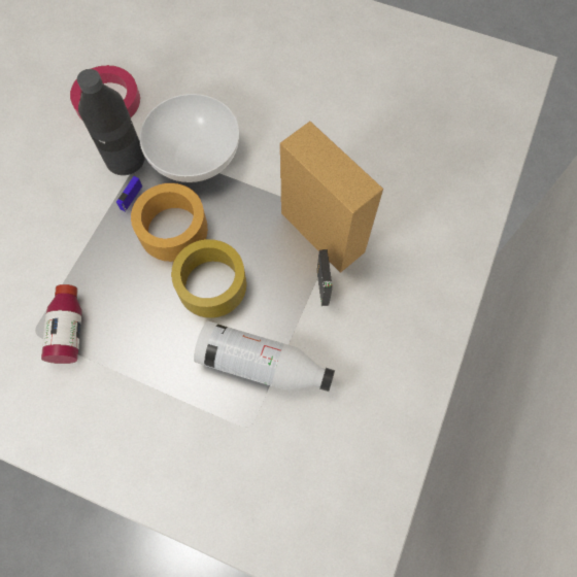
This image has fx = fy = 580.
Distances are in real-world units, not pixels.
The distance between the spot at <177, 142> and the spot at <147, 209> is 14 centimeters.
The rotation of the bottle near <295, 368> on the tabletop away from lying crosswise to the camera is 17°.
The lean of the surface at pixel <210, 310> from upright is 2°.
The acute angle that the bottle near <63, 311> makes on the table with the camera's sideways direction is 88°.
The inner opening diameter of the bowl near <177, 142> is 15 centimeters.
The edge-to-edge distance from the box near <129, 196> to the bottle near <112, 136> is 2 centimeters.
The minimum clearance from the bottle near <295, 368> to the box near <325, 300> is 8 centimeters.
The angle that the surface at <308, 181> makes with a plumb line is 0°.
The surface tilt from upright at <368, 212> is 0°.
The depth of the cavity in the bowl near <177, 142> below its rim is 6 centimeters.
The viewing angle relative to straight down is 21°.
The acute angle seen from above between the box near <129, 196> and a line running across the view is 64°.
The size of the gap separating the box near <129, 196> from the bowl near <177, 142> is 3 centimeters.
